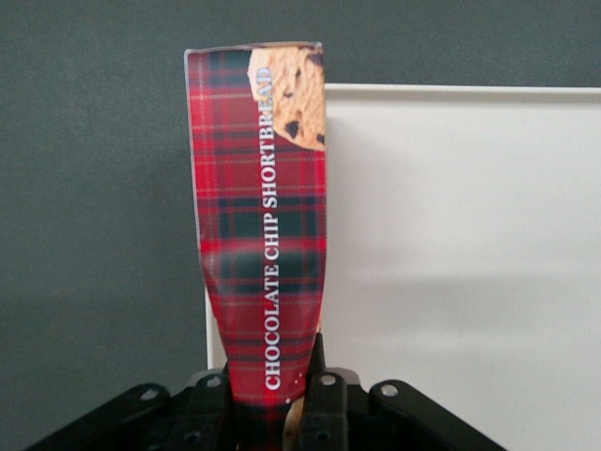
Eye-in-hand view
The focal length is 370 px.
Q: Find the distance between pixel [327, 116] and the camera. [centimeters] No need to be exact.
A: 21 cm
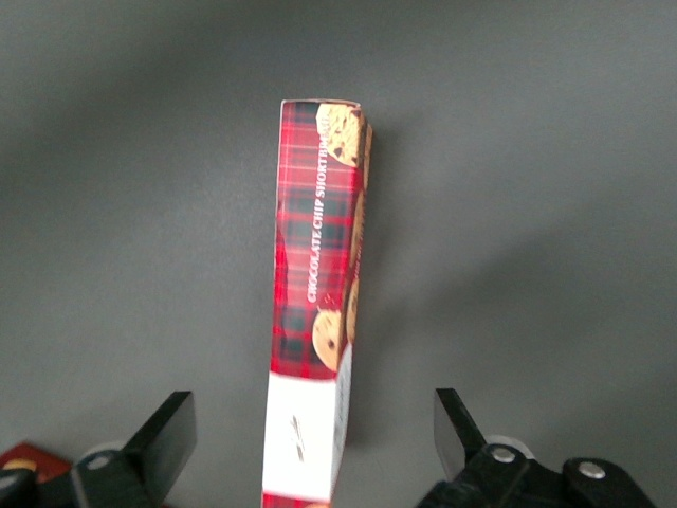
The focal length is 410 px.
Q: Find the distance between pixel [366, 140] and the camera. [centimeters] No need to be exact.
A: 25 cm
